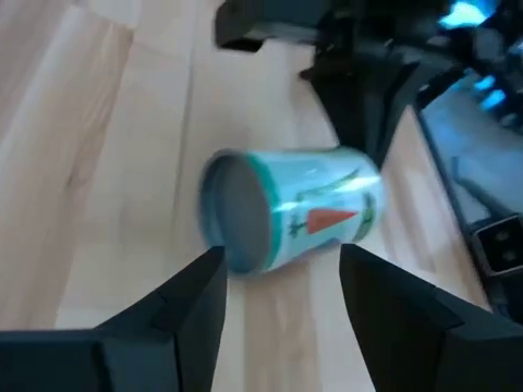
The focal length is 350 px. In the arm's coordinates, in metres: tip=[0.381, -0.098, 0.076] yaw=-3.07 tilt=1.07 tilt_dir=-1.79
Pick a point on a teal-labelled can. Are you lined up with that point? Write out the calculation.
Teal-labelled can: at (292, 203)
Where the gripper would land if lowered vertically: (192, 330)
Offset right in the picture ~ 0.021 m
Offset up in the picture ~ 0.044 m
Picture right, in the arm's axes = (cos(yaw), sin(yaw)) = (cos(-3.07), sin(-3.07)) = (-0.997, -0.072)
Picture up, in the arm's axes = (-sin(yaw), cos(yaw)) = (0.072, -0.997)
Move = offset right * picture right + offset up * picture up = 0.021 * (-0.997, -0.072) + 0.044 * (0.072, -0.997) = (-0.018, -0.045) m
Goal = tip + move = (0.381, -0.098) + (-0.018, -0.045) = (0.363, -0.143) m
Length of the move = sqrt((-0.018)**2 + (-0.045)**2) = 0.048 m
Lined up (within 0.02 m)? 0.048 >= 0.02, so no
